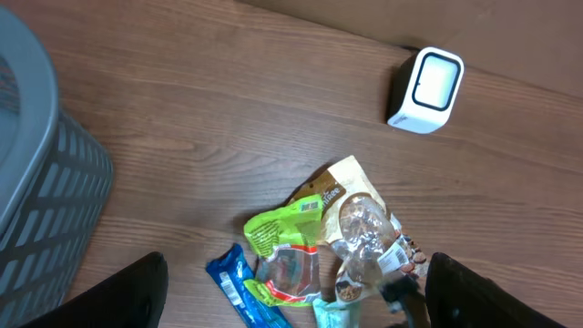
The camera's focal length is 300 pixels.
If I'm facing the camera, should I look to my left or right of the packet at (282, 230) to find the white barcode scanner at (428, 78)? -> left
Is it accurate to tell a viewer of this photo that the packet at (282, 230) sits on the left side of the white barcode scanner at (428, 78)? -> yes
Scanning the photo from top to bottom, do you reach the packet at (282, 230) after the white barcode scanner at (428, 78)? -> yes
